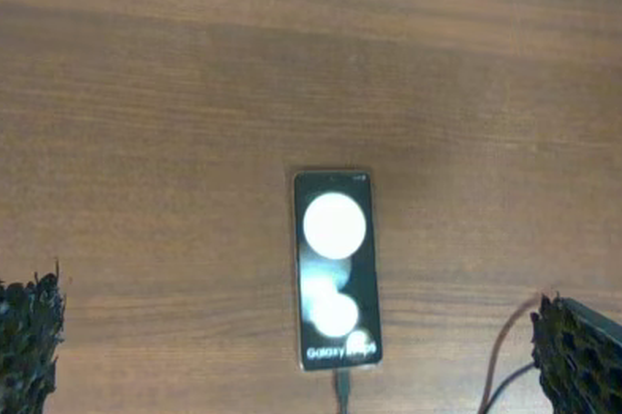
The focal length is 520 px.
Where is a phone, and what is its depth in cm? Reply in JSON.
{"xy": [336, 248], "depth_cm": 44.6}
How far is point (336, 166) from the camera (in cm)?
47.1
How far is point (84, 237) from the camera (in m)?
0.407
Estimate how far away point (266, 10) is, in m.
0.493
